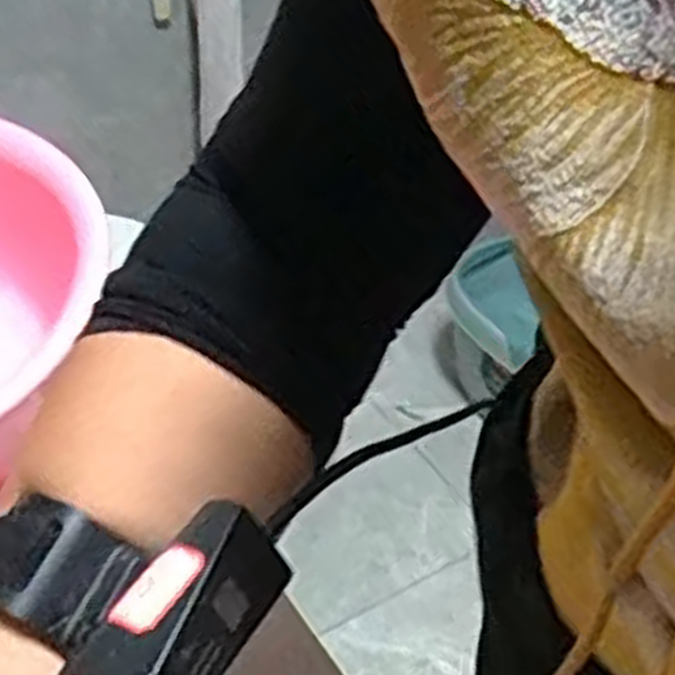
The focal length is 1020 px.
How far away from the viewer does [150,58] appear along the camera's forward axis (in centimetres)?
164.3

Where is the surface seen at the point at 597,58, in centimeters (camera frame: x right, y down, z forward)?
(4.8, -5.2, 18.9)

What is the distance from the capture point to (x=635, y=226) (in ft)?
0.630

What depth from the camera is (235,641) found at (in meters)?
0.292

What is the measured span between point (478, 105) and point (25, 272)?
1.825 feet

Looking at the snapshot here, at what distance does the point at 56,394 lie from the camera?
0.339 m

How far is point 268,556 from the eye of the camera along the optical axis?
313 mm

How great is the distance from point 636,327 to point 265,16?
5.186 feet

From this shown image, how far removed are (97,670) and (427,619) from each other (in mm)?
1185

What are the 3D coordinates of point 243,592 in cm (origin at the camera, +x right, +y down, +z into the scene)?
(-2.7, 7.2, 30.0)

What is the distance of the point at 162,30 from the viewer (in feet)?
5.347

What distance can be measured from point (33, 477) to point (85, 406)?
0.089 feet

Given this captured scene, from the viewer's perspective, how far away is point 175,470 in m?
0.329

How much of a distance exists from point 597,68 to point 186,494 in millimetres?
196

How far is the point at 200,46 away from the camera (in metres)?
1.631

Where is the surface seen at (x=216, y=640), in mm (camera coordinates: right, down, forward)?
(-34, 82, 288)

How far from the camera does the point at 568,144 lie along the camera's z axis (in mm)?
193
